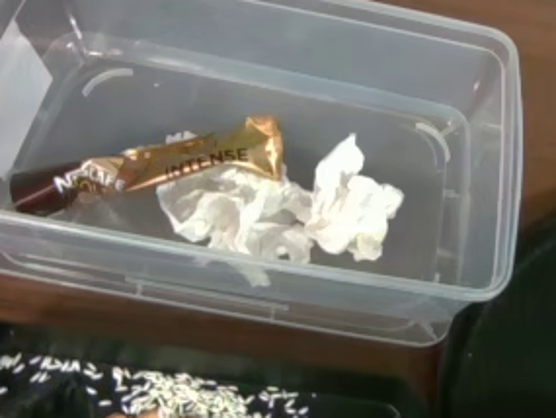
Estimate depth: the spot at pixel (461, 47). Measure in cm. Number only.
40.8

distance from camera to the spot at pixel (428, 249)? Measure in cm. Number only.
44.0

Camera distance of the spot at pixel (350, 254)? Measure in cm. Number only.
42.6

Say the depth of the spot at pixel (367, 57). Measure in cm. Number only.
44.8

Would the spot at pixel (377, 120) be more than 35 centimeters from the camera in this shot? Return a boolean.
True

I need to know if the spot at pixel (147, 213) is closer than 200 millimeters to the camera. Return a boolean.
False

